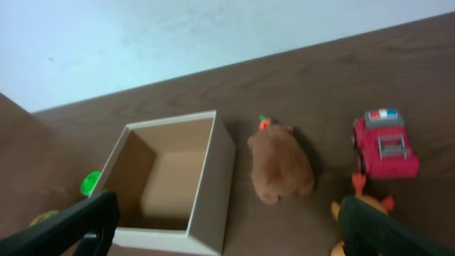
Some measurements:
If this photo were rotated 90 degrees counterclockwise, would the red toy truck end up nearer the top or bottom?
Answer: Top
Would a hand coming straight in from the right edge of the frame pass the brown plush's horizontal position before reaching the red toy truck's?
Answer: No
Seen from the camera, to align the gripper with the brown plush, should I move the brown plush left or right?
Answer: Left
